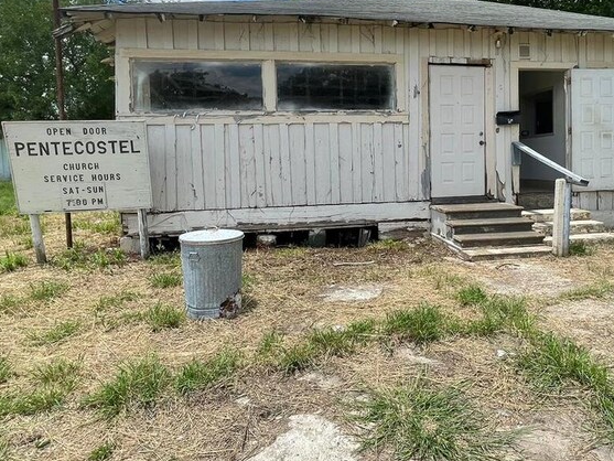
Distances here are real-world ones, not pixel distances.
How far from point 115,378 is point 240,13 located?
4079 millimetres

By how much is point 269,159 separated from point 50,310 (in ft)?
9.15

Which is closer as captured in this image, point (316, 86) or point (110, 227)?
point (316, 86)

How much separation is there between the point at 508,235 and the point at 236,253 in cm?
343

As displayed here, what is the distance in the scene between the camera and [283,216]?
6.09m

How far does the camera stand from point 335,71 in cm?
586

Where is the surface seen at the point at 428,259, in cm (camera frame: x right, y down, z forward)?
(144, 32, 540)

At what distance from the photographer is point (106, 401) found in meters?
2.66

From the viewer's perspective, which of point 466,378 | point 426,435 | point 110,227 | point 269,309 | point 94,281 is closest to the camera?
point 426,435

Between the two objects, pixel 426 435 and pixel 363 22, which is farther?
pixel 363 22

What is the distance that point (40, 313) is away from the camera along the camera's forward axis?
418 cm

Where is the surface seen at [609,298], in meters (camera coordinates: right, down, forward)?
(2.57, 0.57, 3.76)

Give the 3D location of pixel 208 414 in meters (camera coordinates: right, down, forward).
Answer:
(-0.46, 0.89, 2.53)

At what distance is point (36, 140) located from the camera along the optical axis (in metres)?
5.35

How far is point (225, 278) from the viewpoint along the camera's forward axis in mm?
3792

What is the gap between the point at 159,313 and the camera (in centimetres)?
383

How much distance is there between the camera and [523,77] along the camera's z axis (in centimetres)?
817

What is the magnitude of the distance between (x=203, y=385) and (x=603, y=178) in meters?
6.22

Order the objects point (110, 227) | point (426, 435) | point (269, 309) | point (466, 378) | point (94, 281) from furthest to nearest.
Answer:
point (110, 227)
point (94, 281)
point (269, 309)
point (466, 378)
point (426, 435)

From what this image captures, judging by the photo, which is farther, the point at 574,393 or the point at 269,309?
the point at 269,309

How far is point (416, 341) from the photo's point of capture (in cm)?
318

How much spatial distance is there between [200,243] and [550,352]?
2500 millimetres

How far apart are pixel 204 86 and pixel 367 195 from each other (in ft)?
7.99
